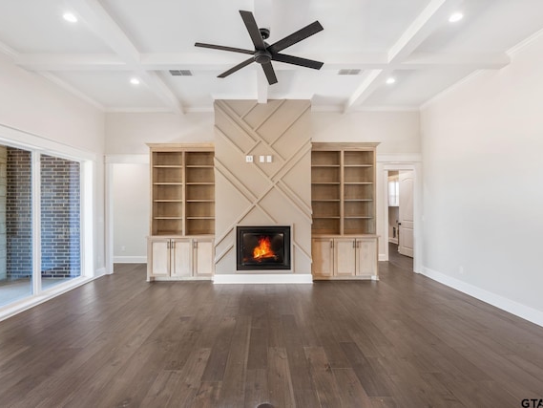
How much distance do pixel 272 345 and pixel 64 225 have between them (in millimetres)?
4335

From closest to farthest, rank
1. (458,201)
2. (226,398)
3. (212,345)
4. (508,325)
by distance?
(226,398) → (212,345) → (508,325) → (458,201)

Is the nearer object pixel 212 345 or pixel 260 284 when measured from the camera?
pixel 212 345

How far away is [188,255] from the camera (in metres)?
5.17

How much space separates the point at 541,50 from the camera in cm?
337

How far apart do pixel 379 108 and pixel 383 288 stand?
360 centimetres

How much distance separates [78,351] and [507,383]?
376 cm

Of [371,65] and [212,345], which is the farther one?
[371,65]

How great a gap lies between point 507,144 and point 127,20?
16.5 ft

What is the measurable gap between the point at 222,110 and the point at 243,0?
246cm

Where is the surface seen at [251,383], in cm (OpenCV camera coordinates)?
(-16, 142, 216)

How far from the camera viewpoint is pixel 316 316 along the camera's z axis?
352 cm

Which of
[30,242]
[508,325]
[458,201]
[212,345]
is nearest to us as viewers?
[212,345]

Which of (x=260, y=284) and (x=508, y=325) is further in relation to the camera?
(x=260, y=284)

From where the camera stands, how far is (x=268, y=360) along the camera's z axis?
2487 millimetres

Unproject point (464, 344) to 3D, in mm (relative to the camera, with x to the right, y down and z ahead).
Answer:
(1944, 1419, 2838)

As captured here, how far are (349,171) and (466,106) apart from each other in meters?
2.16

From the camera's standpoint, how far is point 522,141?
11.9 feet

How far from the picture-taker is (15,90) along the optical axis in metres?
3.53

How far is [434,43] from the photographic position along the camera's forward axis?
3.50m

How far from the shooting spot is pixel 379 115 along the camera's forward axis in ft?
19.3

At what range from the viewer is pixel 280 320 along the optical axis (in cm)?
338

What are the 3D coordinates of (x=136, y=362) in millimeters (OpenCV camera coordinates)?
(-1214, 1425, 2432)
